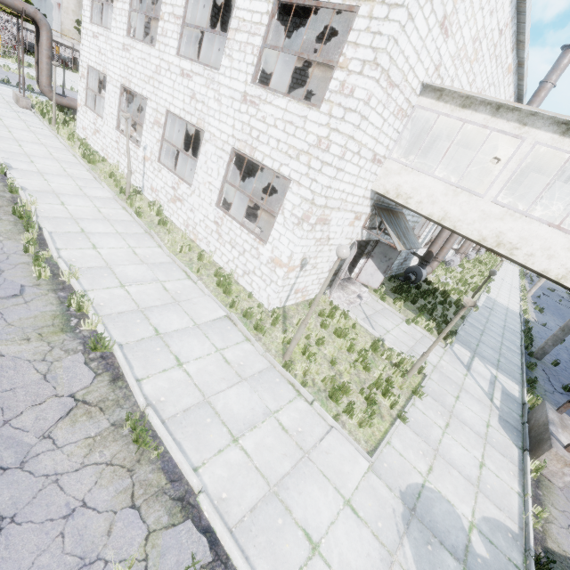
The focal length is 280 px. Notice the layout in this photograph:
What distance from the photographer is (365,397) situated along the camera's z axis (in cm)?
747

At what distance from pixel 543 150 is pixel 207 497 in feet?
42.8

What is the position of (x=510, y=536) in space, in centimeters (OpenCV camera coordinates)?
(458, 510, 578)

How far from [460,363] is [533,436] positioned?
3.19 meters

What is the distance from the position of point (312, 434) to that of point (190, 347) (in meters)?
3.33

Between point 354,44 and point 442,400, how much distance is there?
9950mm

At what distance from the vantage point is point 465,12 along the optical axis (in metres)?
7.38

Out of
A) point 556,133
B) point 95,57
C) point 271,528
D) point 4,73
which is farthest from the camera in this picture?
point 4,73

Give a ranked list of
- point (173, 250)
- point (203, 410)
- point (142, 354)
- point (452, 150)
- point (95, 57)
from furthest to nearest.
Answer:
point (95, 57) > point (452, 150) > point (173, 250) > point (142, 354) > point (203, 410)

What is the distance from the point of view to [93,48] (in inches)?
590

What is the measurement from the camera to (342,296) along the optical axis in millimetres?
11609

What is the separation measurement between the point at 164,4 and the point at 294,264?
37.0 feet

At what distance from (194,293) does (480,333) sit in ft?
50.1

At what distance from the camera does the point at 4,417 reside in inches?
165

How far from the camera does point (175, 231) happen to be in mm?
11570

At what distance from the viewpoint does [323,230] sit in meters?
8.78

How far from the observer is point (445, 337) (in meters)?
12.8

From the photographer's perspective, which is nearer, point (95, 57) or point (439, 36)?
point (439, 36)

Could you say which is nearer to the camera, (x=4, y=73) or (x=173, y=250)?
(x=173, y=250)

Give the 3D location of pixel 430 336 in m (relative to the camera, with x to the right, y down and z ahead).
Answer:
(6.29, 2.21, 12.31)

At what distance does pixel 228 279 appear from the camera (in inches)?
370

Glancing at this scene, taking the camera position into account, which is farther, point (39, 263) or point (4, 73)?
point (4, 73)

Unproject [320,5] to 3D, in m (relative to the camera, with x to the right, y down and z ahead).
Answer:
(0.86, -6.86, 7.00)
